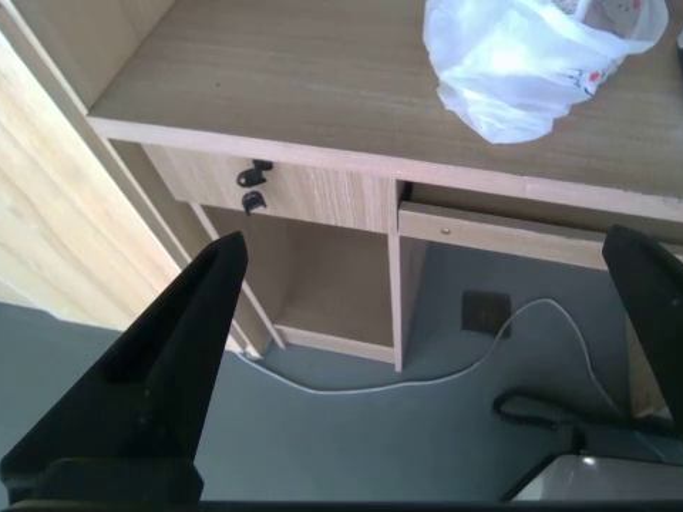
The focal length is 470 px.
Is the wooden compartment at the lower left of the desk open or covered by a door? The compartment is open at the front.
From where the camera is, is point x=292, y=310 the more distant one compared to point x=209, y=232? Yes
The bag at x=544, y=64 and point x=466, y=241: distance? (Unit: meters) 0.225m
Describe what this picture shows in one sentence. Seen from above between two black gripper fingers, a light wooden desk with a white plastic bag on top stands on a grey floor with a white cable running across it.
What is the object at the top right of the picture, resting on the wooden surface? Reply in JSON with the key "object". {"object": "white plastic bag"}
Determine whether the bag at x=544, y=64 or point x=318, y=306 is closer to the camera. The bag at x=544, y=64
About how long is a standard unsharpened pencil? A standard unsharpened pencil is about 19 centimetres long.
